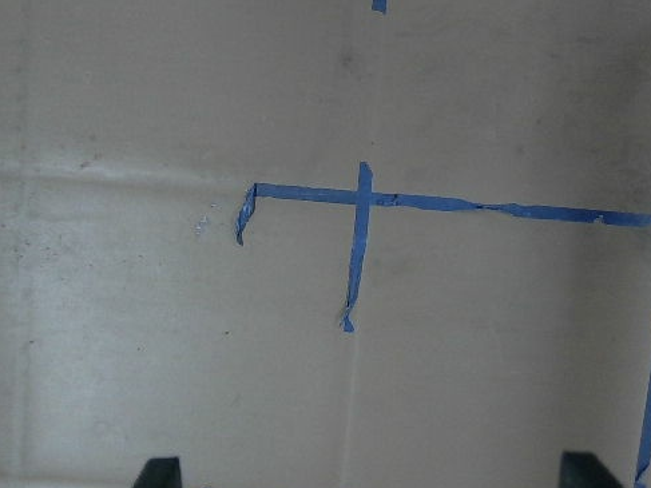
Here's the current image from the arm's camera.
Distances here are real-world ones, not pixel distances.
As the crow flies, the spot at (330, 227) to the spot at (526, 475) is 249 mm.
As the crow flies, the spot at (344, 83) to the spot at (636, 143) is 223 mm.
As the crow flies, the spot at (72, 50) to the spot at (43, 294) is 182 mm.
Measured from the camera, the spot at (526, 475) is 491 mm away.
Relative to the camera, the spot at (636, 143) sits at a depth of 465 mm.
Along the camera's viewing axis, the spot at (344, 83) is 456 mm out.
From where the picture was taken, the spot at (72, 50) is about 449 mm away.
